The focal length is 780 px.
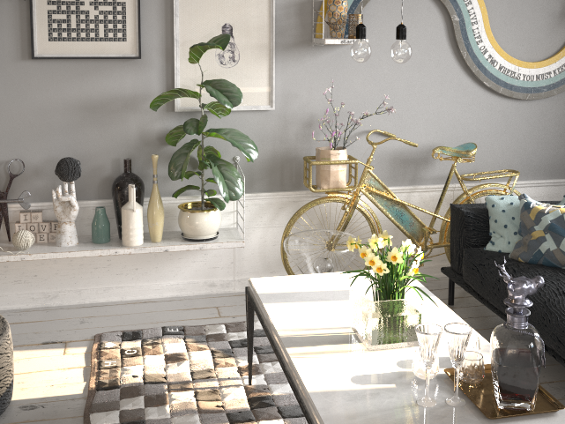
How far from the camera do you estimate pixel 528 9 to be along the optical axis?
4.74 m

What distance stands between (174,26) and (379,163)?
1.49 m

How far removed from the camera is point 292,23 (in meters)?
4.46

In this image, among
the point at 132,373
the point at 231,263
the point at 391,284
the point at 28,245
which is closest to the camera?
the point at 391,284

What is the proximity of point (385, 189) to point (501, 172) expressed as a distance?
0.79 m

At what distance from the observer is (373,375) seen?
8.25 feet

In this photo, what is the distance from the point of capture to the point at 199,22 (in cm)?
434

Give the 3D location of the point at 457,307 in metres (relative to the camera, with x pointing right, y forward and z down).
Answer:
(1.00, 4.50, 0.54)

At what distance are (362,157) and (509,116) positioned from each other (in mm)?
1007

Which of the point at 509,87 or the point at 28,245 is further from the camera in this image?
the point at 509,87

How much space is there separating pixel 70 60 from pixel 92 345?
59.9 inches

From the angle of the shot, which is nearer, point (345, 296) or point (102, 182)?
point (345, 296)

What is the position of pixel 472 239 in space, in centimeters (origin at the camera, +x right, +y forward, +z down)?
(104, 429, 15)

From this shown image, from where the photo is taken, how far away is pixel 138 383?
356cm

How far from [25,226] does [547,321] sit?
274 centimetres

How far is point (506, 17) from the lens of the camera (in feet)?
15.5

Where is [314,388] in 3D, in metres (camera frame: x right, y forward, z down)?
(0.10, 2.43, 0.53)

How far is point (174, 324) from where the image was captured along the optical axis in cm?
427

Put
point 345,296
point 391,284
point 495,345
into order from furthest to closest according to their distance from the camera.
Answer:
1. point 345,296
2. point 391,284
3. point 495,345

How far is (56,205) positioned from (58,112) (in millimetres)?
518

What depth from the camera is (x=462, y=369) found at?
2434mm

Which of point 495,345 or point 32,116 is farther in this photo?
point 32,116

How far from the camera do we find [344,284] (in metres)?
3.34
